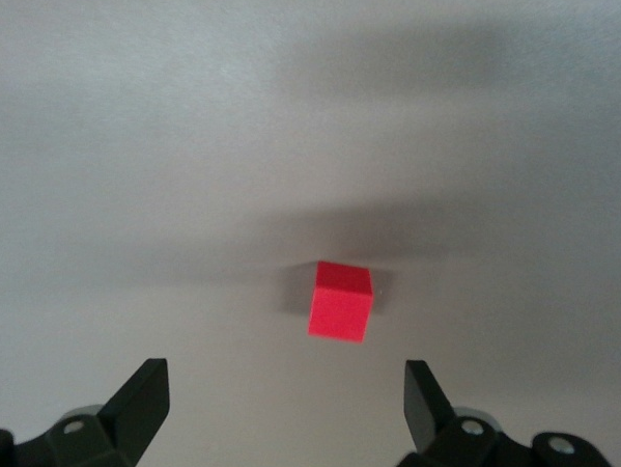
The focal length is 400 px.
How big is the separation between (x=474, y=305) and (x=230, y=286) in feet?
0.541

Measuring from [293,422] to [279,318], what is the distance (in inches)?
3.66

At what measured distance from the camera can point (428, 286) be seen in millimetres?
265

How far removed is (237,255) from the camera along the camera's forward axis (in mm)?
267

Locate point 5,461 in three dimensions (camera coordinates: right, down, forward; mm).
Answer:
(-74, 55, 97)

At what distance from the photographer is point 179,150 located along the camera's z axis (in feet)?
0.779

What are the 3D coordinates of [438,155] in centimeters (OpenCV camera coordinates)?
(7.4, -4.6, 23.4)

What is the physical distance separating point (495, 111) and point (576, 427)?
23.9 cm

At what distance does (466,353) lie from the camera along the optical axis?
279 mm

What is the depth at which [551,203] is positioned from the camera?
0.238 metres

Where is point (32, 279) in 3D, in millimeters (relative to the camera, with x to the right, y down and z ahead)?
(-192, 32, 276)

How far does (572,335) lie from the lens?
10.51 inches

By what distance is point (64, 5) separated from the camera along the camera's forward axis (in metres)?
0.211

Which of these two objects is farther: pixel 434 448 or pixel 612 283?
pixel 612 283

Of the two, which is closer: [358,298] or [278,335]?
[358,298]

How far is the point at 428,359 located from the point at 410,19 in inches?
8.48

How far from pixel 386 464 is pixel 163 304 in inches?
8.49

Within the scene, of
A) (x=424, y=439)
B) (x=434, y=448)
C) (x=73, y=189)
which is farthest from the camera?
(x=73, y=189)

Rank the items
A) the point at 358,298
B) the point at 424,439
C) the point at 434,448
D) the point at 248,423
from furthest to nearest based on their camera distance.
1. the point at 248,423
2. the point at 358,298
3. the point at 424,439
4. the point at 434,448

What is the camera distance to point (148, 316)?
28.3cm

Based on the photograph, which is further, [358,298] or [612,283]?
[612,283]

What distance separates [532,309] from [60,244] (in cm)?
31.5

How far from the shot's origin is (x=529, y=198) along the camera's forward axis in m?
0.238
